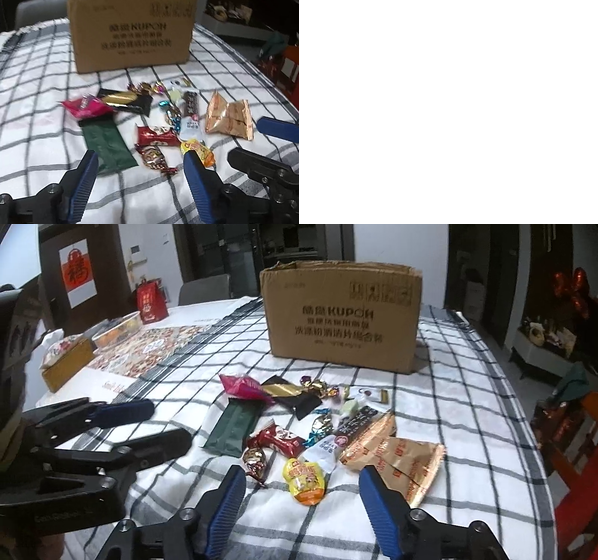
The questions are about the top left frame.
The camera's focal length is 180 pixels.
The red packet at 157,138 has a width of 0.024 m.
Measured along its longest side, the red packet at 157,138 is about 0.049 m.
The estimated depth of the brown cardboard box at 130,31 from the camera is 0.297 m.
